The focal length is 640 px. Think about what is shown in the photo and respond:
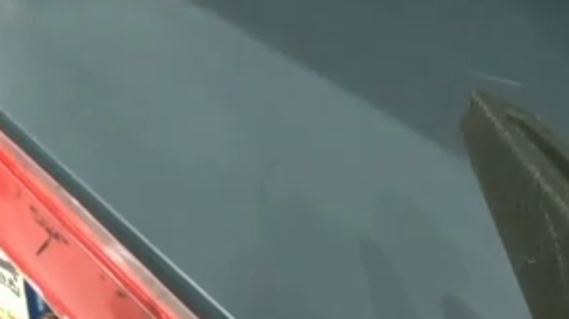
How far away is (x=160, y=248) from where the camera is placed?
241 mm

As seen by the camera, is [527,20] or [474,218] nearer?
[474,218]

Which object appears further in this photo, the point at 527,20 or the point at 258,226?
the point at 527,20

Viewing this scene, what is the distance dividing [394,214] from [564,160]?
159 mm

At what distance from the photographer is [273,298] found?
23.2 cm

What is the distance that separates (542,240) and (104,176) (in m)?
0.19

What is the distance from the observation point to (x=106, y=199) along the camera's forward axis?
25.4cm

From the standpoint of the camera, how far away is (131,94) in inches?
11.77

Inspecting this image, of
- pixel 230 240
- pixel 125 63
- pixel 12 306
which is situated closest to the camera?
pixel 230 240

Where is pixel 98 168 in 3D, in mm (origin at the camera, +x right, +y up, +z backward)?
(-80, -4, -265)

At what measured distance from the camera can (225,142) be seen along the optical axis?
28.4 cm

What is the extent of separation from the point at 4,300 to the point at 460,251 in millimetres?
466

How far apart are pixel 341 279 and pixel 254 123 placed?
87mm

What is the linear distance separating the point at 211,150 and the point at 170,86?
1.89 inches

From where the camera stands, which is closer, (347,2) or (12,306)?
(347,2)

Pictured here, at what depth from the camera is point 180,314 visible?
229 mm

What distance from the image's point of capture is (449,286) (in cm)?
24.5

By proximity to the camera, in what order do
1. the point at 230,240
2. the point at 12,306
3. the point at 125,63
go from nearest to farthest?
1. the point at 230,240
2. the point at 125,63
3. the point at 12,306

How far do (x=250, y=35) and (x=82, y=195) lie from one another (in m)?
0.13

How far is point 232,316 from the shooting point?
226 mm

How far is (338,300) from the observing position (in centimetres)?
23.5

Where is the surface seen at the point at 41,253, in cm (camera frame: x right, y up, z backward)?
(-10.7, -4.2, -27.0)

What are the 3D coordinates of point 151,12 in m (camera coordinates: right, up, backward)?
(-0.076, 0.083, -0.349)
